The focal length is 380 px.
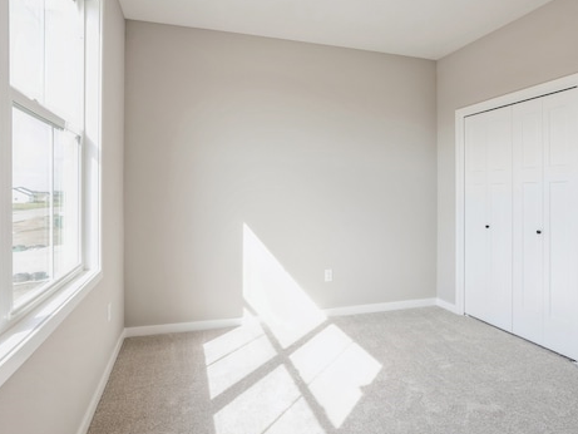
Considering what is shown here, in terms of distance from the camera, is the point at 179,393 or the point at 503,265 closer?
the point at 179,393

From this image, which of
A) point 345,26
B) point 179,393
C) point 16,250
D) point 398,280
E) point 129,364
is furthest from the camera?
point 398,280

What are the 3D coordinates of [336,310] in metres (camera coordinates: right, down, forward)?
(0.49, 0.94, 3.77)

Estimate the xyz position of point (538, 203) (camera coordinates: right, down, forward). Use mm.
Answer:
(2004, -105, 2940)

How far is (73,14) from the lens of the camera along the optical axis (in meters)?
2.18

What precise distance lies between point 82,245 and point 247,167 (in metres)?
1.63

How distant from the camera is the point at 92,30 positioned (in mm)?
2305

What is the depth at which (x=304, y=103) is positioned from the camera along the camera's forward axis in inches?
143

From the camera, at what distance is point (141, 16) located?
317 centimetres

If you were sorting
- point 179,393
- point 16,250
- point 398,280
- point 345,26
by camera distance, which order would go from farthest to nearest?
point 398,280 > point 345,26 > point 179,393 > point 16,250

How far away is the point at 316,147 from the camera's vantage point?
3668mm

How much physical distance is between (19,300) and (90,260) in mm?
893

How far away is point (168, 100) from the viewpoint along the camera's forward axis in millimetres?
3307

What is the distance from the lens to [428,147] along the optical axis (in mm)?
4019

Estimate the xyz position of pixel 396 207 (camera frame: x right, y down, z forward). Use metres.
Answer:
(1.14, -0.10, 3.93)

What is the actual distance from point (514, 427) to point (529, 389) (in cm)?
50

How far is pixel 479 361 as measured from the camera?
2.67 m

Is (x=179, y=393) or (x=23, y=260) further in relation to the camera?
(x=179, y=393)

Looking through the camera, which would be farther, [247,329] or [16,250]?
[247,329]

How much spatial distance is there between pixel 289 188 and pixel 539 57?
2.31 metres

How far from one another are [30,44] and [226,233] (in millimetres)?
2159

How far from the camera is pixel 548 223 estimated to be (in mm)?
2854

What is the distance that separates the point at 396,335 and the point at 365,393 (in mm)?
1044
